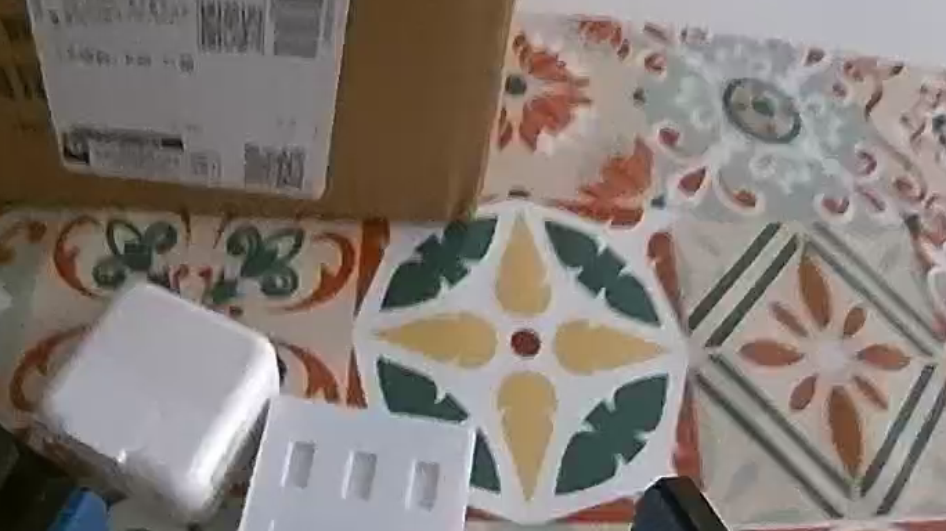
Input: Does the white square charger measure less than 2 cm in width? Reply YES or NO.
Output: NO
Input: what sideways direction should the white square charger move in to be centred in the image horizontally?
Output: right
